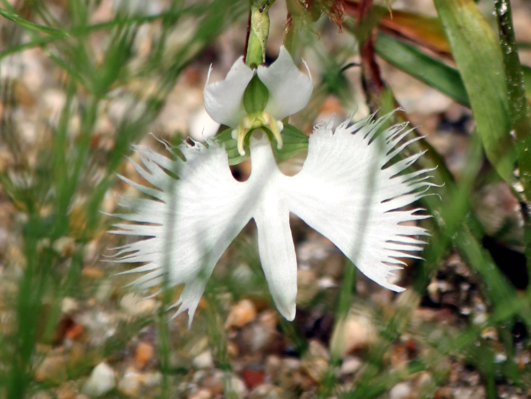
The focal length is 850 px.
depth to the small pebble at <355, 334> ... 9.2 centimetres
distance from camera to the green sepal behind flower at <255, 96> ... 7.9 centimetres
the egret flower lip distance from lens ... 7.6 centimetres
